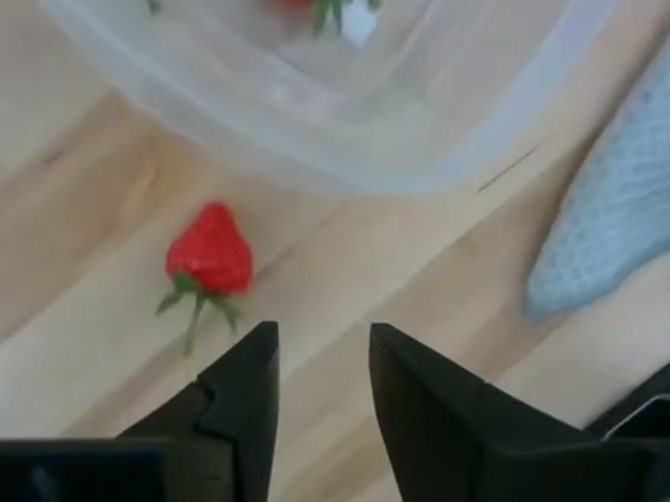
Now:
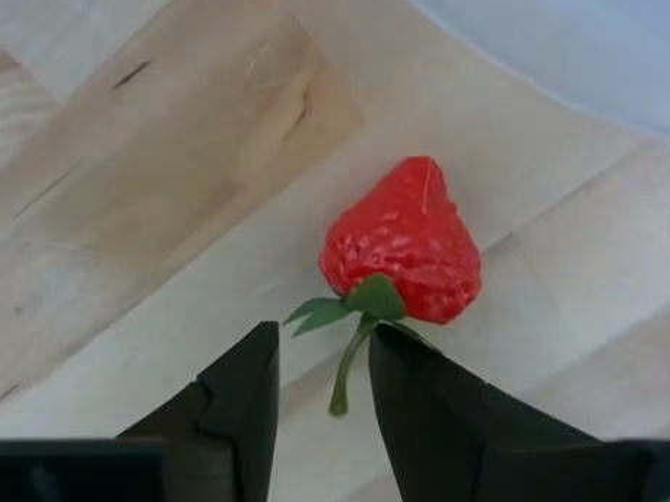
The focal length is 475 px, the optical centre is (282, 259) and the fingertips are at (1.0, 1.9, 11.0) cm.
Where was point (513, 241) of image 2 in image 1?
[290, 251]
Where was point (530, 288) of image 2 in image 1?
[303, 280]
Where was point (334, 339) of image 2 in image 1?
[183, 312]
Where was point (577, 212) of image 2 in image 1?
[325, 236]
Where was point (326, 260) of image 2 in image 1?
[170, 265]
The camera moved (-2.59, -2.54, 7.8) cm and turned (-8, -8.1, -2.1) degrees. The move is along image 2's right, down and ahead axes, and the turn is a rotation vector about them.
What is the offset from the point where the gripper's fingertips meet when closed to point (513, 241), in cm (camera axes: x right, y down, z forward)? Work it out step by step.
In image 1: (290, 251)
Lens distortion: small
With the camera's turn undone = (290, 251) rotated by (8, 8.1, 2.1) degrees = (360, 185)
Disparity in x = 360 - 513 = -153 px
Pixels from centre = 360 - 282 = 78 px
Depth = (focal length * move right - pixels from centre * move ahead) / disparity = (475 * (-2.59) - 78 * 7.8) / (-153) = (-1230.25 - 608.4) / (-153) = -1838.65 / (-153) = 12.0 cm
Right of the camera = (x - centre x) * depth / focal length = (513 - 282) * 12.0 / 475 = 5.8 cm
Down from the camera = (y - centre y) * depth / focal length = (241 - 259) * 12.0 / 475 = -0.5 cm
Offset = (right, down, depth) - fingertips = (5.8, -0.5, 12.0) - (1.0, 1.9, 11.0) = (4.8, -2.4, 1.0) cm
Is that point where the fingertips would close? no
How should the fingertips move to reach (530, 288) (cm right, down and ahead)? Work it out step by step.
In image 1: (303, 280)
Lens distortion: small
With the camera's turn undone = (303, 280) rotated by (8, 8.1, 2.1) degrees = (372, 215)
Disparity in x = 372 - 530 = -158 px
Pixels from centre = 372 - 282 = 90 px
Depth = (focal length * move right - pixels from centre * move ahead) / disparity = (475 * (-2.59) - 90 * 7.8) / (-158) = (-1230.25 - 702) / (-158) = -1932.25 / (-158) = 12.2 cm
Right of the camera = (x - centre x) * depth / focal length = (530 - 282) * 12.2 / 475 = 6.4 cm
Down from the camera = (y - centre y) * depth / focal length = (288 - 259) * 12.2 / 475 = 0.7 cm
Offset = (right, down, depth) - fingertips = (6.4, 0.7, 12.2) - (1.0, 1.9, 11.0) = (5.4, -1.2, 1.2) cm
Is that point where the fingertips would close? no
